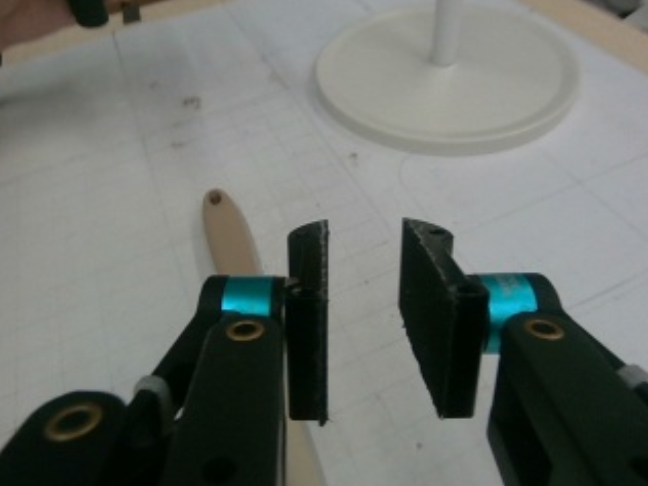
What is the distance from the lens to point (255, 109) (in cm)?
36.3

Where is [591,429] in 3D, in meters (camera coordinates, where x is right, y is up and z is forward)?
(0.029, -0.020, 0.048)

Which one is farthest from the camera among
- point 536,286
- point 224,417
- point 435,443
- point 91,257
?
point 91,257

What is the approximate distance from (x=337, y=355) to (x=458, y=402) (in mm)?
146

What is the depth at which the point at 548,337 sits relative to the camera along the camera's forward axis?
0.065 m

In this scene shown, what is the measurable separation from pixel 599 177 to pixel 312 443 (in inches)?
9.48

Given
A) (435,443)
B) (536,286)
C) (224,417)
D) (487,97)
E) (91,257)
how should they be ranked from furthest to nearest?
(487,97) → (91,257) → (435,443) → (536,286) → (224,417)

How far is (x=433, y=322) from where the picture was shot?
0.272 feet

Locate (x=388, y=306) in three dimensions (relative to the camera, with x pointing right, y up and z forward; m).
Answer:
(0.034, -0.034, 0.238)

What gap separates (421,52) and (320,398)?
0.359m

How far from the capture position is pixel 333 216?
281 mm

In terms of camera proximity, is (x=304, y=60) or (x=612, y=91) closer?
(x=612, y=91)

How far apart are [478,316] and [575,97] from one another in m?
0.320

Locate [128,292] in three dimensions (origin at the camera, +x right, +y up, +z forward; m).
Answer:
(-0.114, -0.029, 0.257)

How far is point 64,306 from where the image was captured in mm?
255

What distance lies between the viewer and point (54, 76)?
42.9 cm

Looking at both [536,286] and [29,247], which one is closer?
[536,286]

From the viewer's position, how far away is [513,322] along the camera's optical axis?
68mm

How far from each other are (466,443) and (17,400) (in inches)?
8.58

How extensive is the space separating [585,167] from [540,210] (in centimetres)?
5.4

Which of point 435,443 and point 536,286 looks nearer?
point 536,286

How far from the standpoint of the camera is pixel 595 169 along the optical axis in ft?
0.951

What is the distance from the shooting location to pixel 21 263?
11.00 inches
